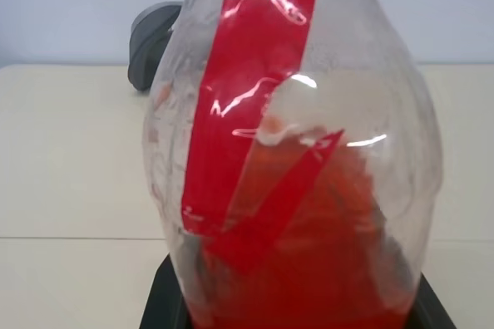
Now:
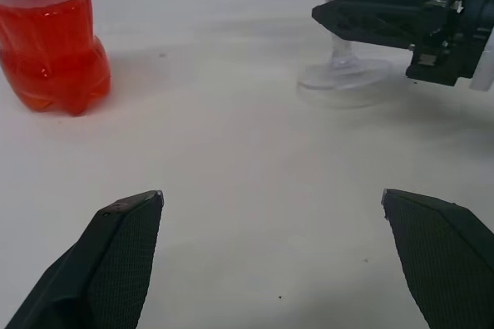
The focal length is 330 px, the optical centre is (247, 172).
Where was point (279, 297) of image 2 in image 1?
out of view
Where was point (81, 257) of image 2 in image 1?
on the gripper
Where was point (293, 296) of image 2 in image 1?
out of view
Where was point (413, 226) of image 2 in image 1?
on the gripper
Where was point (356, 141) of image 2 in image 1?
out of view
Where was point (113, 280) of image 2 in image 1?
on the gripper
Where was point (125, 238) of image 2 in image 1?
on the gripper
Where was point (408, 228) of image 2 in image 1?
on the gripper
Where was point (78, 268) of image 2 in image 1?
on the gripper
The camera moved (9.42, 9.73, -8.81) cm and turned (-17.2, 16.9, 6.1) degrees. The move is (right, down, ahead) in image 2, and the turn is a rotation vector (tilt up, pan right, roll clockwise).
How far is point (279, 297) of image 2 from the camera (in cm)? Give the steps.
In image 1: out of view, so can't triangulate
Depth ≈ 14.5 cm
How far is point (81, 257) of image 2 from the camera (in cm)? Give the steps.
In image 1: it moves with the camera, so can't triangulate
Depth ≈ 6.4 cm
